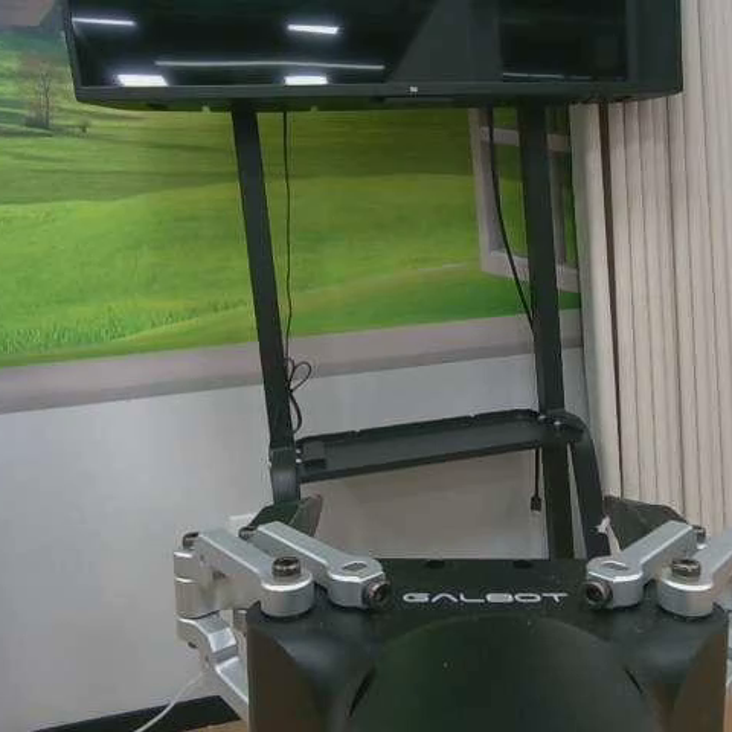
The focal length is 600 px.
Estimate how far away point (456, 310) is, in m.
1.245
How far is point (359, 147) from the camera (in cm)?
117.0
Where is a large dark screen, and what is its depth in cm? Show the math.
Location: (365, 46)
Edge pixels: (69, 55), (680, 55)
Span in pixels = 680 - 69 = 611 px
True span ≈ 96.2 cm
Distance from the camera = focal length · true span / span in pixels = 600 · 96.2 / 611 = 94.5 cm
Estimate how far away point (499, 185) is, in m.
1.233
